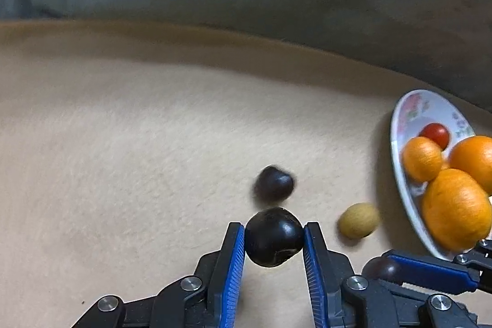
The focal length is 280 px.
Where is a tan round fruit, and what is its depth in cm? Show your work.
Location: (359, 221)
Edge pixels: (338, 231), (378, 211)
Size in the image = √((378 − 338)² + (231 − 211)²) = 45 px
True size ≈ 3.1 cm
Distance = focal length × true size ÷ size in the image = 280 × 3.1 ÷ 45 = 19.3 cm
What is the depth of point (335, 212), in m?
0.195
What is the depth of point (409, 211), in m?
0.185
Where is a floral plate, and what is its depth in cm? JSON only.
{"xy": [420, 105], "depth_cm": 24.8}
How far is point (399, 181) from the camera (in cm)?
19.0
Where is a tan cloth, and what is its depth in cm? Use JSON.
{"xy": [76, 153], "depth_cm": 14.0}
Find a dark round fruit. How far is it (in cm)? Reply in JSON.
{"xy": [274, 243], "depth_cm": 11.3}
